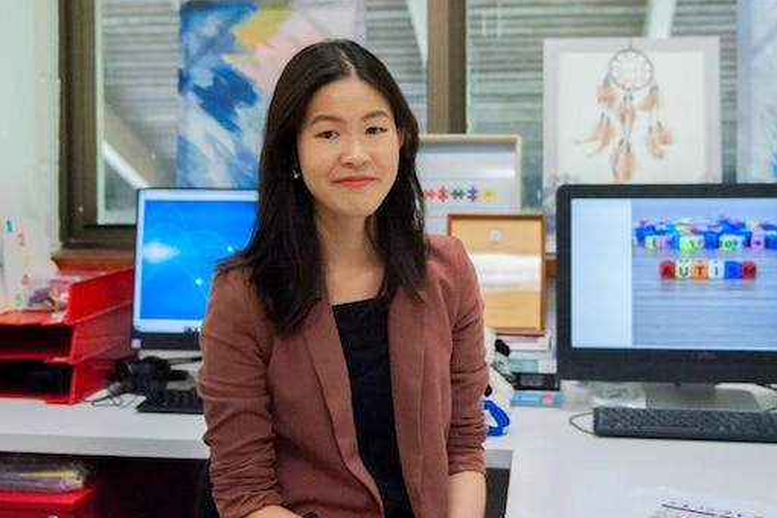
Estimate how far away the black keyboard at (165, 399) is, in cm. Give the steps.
Endpoints: (136, 405), (202, 405)
Real size ≈ 14.3 cm
Apparent size = 202 - 136 = 66 px
Focal length ≈ 890 px
Distance = focal length * real size / apparent size = 890 * 14.3 / 66 = 192.8 cm
